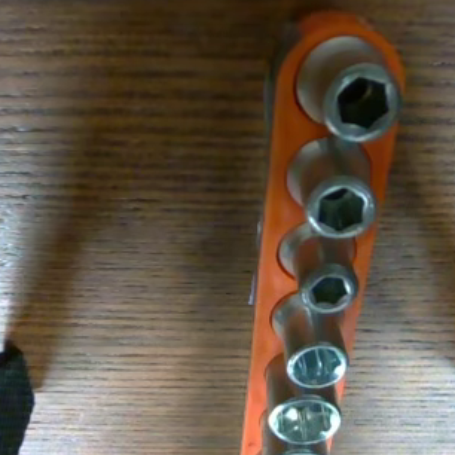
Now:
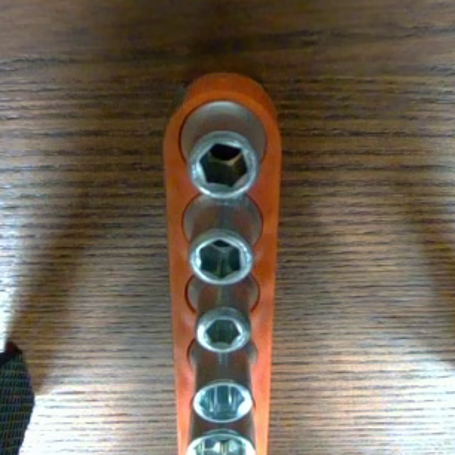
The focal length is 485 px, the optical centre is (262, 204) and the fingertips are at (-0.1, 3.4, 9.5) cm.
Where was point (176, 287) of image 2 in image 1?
[268, 247]
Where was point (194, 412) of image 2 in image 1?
[279, 378]
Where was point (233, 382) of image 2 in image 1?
[330, 345]
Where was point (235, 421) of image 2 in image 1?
[327, 386]
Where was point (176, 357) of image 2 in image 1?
[255, 325]
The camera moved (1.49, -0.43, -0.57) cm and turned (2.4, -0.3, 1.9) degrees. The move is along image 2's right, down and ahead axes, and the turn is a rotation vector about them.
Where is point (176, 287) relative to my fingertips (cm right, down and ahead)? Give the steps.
Same point in image 1: (268, 247)
Lens distortion: small
With the camera's turn undone = (268, 247) rotated by (-2.4, 0.3, -1.9) degrees = (272, 267)
Disparity in x = 272 - 176 = 96 px
Pixels from centre = 272 - 262 = 10 px
Depth = (focal length * move right - pixels from centre * move ahead) / disparity = (485 * 1.49 - 10 * (-0.57)) / 96 = (722.65 - (-5.7)) / 96 = 728.35 / 96 = 7.6 cm
Right of the camera = (x - centre x) * depth / focal length = (176 - 262) * 7.6 / 485 = -1.3 cm
Down from the camera = (y - centre y) * depth / focal length = (287 - 204) * 7.6 / 485 = 1.3 cm
Offset = (right, down, depth) - fingertips = (-1.3, 1.3, 7.6) - (-0.1, 3.4, 9.5) = (-1.2, -2.1, -1.9) cm
Between the fingers? no
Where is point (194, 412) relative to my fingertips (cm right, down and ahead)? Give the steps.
Same point in image 1: (279, 378)
Lens distortion: small
With the camera's turn undone = (279, 378) rotated by (-2.4, 0.3, -1.9) degrees = (288, 401)
Disparity in x = 288 - 194 = 94 px
Pixels from centre = 288 - 262 = 26 px
Depth = (focal length * move right - pixels from centre * move ahead) / disparity = (485 * 1.49 - 26 * (-0.57)) / 94 = (722.65 - (-14.82)) / 94 = 737.47 / 94 = 7.8 cm
Right of the camera = (x - centre x) * depth / focal length = (194 - 262) * 7.8 / 485 = -1.1 cm
Down from the camera = (y - centre y) * depth / focal length = (412 - 204) * 7.8 / 485 = 3.3 cm
Offset = (right, down, depth) - fingertips = (-1.1, 3.3, 7.8) - (-0.1, 3.4, 9.5) = (-1.0, -0.1, -1.7) cm
Between the fingers? yes
